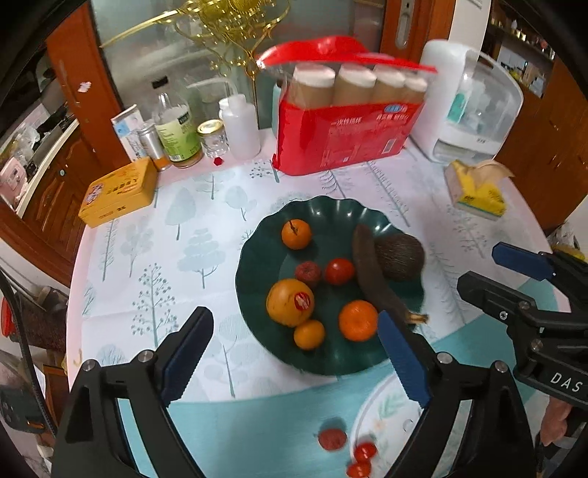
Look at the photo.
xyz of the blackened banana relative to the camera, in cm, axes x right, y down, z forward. (9.4, 3.2, 25.6)
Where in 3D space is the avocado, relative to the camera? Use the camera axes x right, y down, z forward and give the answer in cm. (12.5, 0.8, 24.6)
